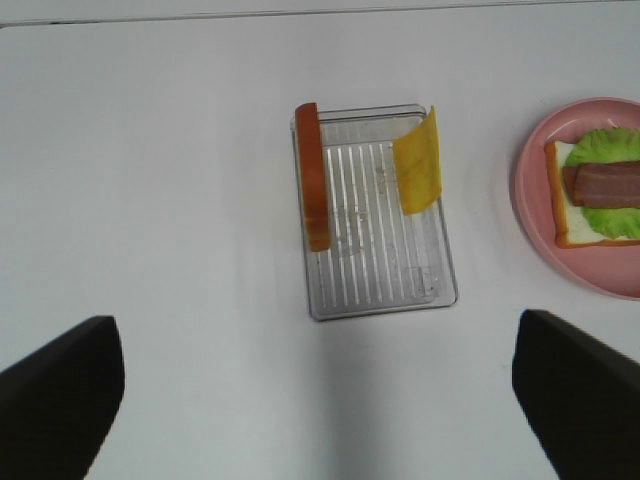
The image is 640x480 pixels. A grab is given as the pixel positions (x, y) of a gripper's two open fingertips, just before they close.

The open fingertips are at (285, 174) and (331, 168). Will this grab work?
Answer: Yes

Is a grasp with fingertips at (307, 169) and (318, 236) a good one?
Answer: No

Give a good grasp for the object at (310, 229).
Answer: [[282, 177], [335, 169]]

